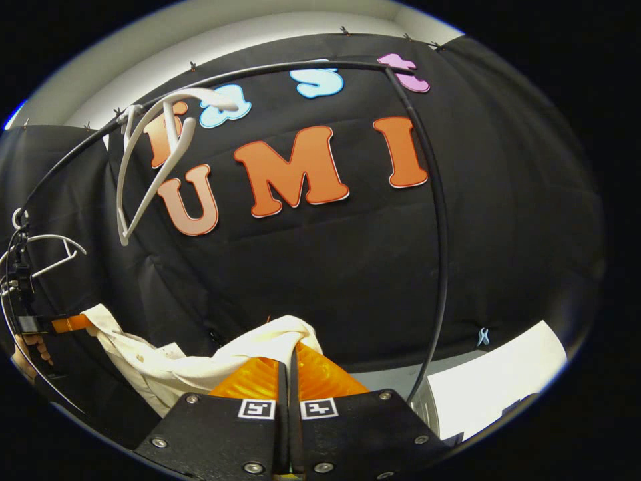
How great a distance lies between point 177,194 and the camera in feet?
2.407

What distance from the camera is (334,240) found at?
787 millimetres

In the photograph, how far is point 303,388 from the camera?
0.259 feet

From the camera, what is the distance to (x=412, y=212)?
74.4cm

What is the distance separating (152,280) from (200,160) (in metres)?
0.684

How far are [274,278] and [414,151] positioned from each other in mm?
794

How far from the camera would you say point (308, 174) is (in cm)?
71.3

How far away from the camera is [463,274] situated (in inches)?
32.38

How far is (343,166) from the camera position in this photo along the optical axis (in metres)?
0.706

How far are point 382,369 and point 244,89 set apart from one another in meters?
1.748

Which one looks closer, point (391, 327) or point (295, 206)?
point (295, 206)

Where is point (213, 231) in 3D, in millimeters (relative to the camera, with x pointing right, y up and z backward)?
(-437, 45, -800)

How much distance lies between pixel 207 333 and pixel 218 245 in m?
0.596

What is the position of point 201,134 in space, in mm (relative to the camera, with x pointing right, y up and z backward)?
(-459, 502, -676)

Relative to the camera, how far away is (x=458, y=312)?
881 millimetres

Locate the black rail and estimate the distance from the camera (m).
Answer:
[441, 221], 0.292 m

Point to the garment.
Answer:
[149,361]

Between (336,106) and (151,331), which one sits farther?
(151,331)
